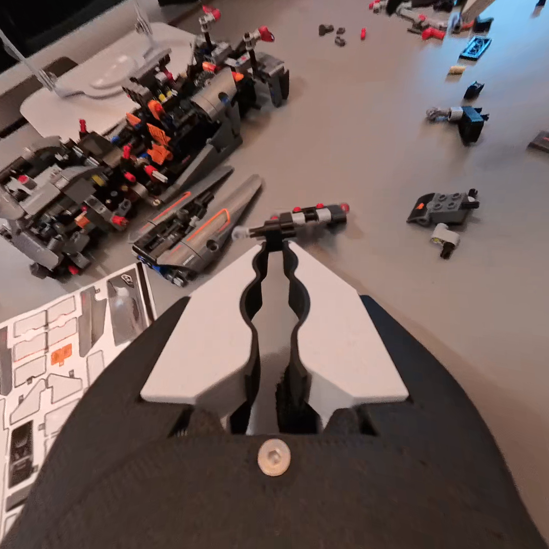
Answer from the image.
- Compared to the sticker sheet at (27, 360), how much farther from the lens is point (393, 72)?
- Depth-wise, point (393, 72) exceeds the sticker sheet at (27, 360) by 6.7 centimetres.
- Compared to point (209, 457), how much farther from the lens is point (441, 44)?
- Depth-wise, point (441, 44) exceeds point (209, 457) by 21.1 centimetres.
- Compared to point (410, 320), how much farther from the lens is point (295, 170)?
- Depth-wise, point (295, 170) exceeds point (410, 320) by 6.5 centimetres.
- Guess how far the large partly built car chassis at (124, 153) is from the lens.
- Along the camera's viewing axis, the large partly built car chassis at (124, 153) is 20.1 centimetres out.
